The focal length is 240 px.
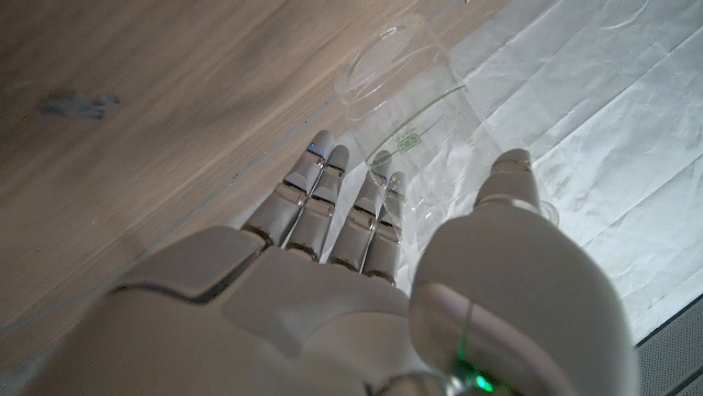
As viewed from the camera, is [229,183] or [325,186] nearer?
[325,186]

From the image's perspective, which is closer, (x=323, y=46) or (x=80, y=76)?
(x=80, y=76)

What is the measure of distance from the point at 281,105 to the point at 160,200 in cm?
13.6

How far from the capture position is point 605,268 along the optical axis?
24.21 inches

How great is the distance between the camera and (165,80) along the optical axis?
0.115 meters

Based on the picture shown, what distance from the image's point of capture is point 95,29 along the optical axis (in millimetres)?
80

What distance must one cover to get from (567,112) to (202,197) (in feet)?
2.506

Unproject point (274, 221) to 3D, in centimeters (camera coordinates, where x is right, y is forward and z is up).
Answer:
(-3.5, 10.5, -0.6)

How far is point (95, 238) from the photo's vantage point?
20.1 centimetres

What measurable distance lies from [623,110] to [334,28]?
0.774 meters

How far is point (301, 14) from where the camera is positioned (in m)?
0.138

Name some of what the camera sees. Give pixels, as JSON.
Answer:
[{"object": "empty cup", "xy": [412, 105]}]

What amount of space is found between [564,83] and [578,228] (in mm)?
324

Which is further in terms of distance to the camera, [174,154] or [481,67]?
[481,67]

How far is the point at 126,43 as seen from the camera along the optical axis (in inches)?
3.54

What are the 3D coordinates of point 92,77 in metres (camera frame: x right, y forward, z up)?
(-0.099, 0.092, 0.045)

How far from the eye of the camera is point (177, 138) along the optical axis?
15.9 centimetres

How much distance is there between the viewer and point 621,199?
0.600m
